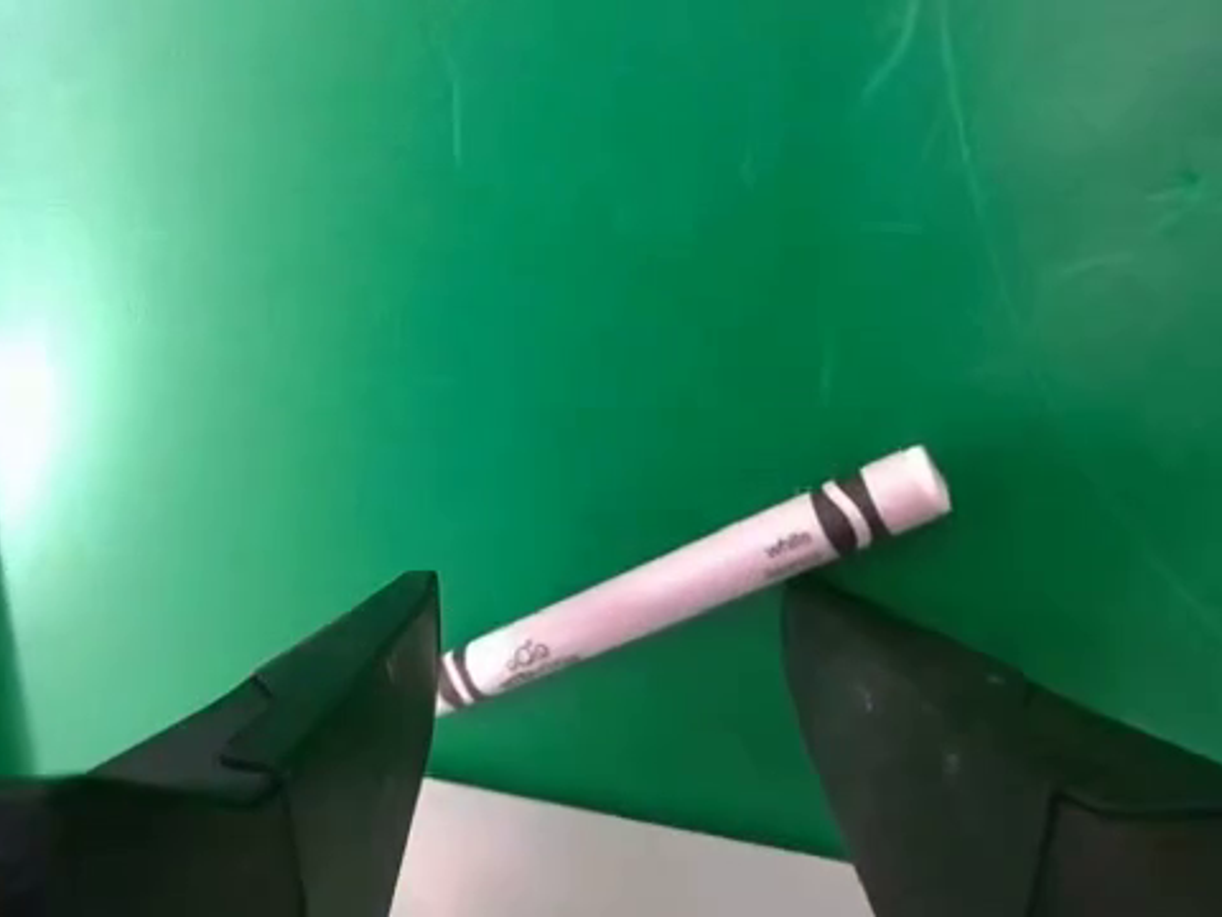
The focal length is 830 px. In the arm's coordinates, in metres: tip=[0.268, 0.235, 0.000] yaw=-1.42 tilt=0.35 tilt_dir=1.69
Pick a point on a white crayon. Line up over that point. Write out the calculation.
White crayon: at (701, 584)
Spot straight below the gripper: (623, 600)
Offset right in the picture ≈ 0.011 m
Offset up in the picture ≈ 0.004 m
Picture right, in the arm's axes = (cos(yaw), sin(yaw)) = (cos(-1.42), sin(-1.42)) = (0.150, -0.989)
Picture up, in the arm's axes = (-sin(yaw), cos(yaw)) = (0.989, 0.150)
Move = offset right · picture right + offset up · picture up = 0.011 · (0.150, -0.989) + 0.004 · (0.989, 0.150) = (0.006, -0.010) m
New position = tip + move = (0.268, 0.235) + (0.006, -0.010) = (0.274, 0.225) m
Length of the move = √(0.006² + (-0.010)²) = 0.012 m
Lined up to begin with (within 0.02 m)? 0.012 < 0.02, so yes
